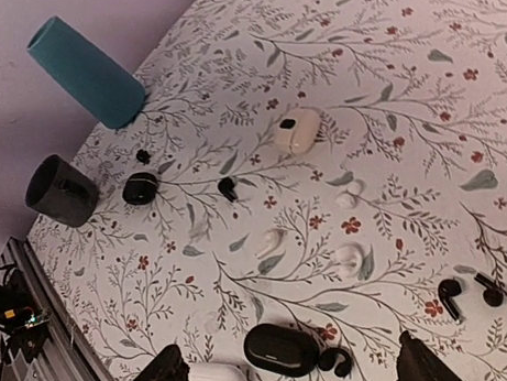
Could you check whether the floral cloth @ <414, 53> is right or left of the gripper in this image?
Right.
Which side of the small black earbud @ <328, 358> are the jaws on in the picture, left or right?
Left.
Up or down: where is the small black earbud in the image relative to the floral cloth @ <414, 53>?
Down.
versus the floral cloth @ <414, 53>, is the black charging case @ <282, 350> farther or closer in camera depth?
Closer.
